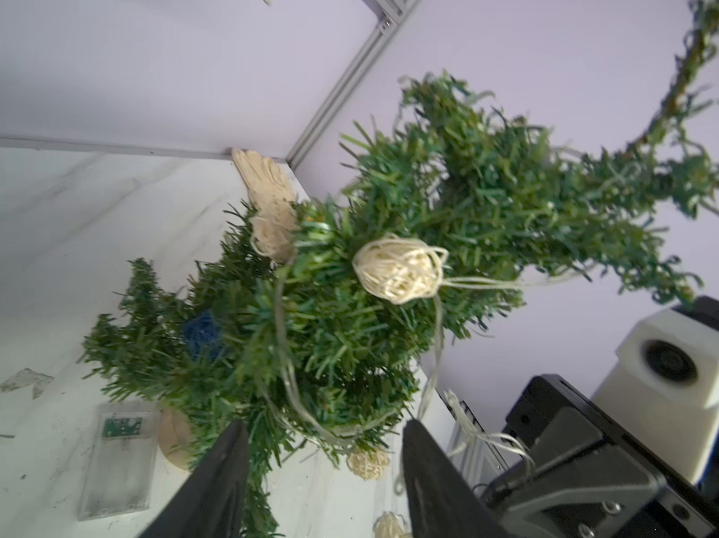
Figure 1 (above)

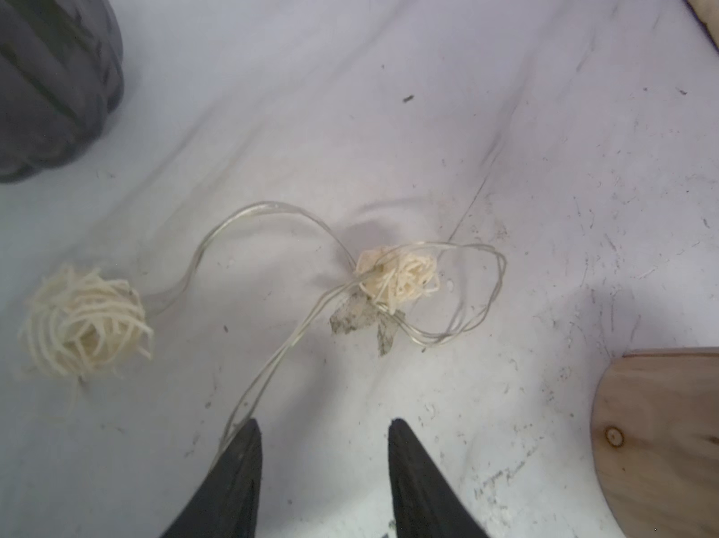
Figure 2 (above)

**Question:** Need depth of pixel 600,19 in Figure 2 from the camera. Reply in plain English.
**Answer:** Pixel 600,19 in Figure 2 sits about 246 mm away.

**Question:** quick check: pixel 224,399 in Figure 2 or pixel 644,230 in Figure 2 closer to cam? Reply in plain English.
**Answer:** Pixel 224,399 in Figure 2.

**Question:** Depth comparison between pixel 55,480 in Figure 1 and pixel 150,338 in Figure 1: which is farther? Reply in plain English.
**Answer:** Pixel 55,480 in Figure 1 is the more distant one.

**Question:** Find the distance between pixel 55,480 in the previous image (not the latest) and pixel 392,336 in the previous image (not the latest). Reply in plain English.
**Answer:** It comes to 315 mm.

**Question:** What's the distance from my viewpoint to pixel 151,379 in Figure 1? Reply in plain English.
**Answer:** Depth: 165 mm.

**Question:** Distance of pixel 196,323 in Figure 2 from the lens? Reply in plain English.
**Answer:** Estimated at 114 mm.

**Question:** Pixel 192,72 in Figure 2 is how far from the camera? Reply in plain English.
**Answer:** Estimated at 140 mm.

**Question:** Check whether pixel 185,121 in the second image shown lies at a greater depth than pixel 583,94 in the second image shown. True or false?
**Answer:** false

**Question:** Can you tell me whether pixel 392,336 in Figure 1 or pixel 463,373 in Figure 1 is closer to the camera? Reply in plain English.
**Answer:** Pixel 392,336 in Figure 1 is in front.

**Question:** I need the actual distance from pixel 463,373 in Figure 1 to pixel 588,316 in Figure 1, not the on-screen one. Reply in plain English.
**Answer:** roughly 277 mm

